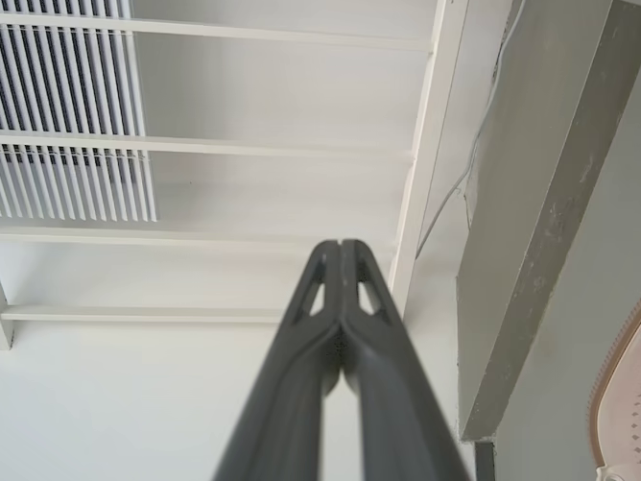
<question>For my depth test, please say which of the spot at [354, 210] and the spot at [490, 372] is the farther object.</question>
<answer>The spot at [354, 210]</answer>
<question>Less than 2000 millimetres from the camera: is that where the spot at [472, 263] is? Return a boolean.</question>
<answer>True</answer>
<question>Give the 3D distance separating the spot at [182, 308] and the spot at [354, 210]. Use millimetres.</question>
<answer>453 millimetres</answer>
